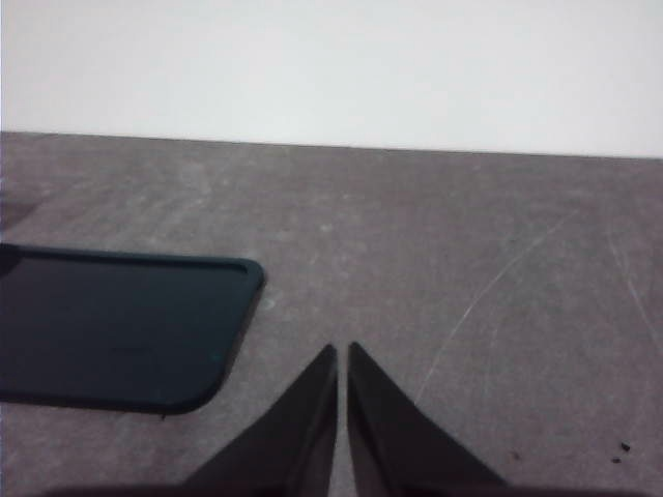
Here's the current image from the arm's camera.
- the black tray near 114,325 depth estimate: 33.3 centimetres
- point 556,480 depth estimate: 23.8 centimetres
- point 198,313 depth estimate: 34.7 centimetres
